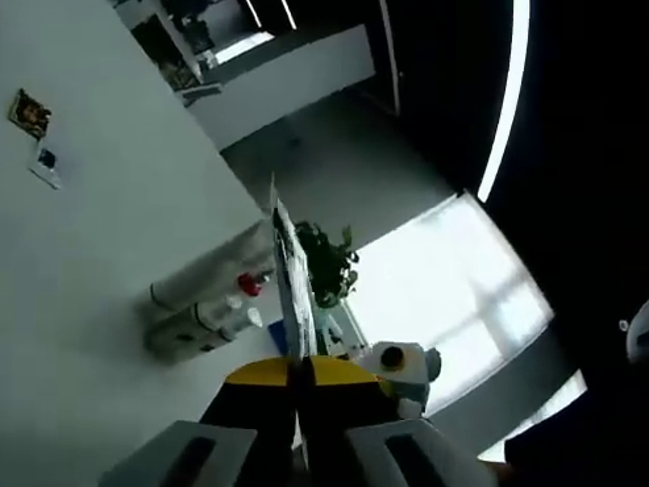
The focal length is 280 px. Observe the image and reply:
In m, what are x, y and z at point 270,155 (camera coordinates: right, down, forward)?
(-0.704, -1.161, 3.512)

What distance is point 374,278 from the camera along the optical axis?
8.834ft

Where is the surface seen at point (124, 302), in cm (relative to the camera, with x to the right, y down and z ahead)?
(-21.5, 6.8, 24.2)

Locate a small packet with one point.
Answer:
(32, 113)

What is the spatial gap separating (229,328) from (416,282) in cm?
254.3

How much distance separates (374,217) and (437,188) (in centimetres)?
83.2

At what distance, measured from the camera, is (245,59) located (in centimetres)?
253.8

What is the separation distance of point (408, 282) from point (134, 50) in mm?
2671

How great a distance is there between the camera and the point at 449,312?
2.394m

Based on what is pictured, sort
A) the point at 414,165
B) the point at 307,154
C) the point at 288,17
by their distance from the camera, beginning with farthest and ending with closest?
the point at 288,17, the point at 307,154, the point at 414,165

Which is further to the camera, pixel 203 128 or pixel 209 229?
pixel 203 128

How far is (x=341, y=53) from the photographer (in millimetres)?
2599

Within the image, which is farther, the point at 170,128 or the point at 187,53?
the point at 187,53

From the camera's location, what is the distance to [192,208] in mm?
575

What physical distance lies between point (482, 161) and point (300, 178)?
215.3 centimetres

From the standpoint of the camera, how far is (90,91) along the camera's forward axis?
0.956 ft

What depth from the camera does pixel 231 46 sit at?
4595 mm

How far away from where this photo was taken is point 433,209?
9.315 ft
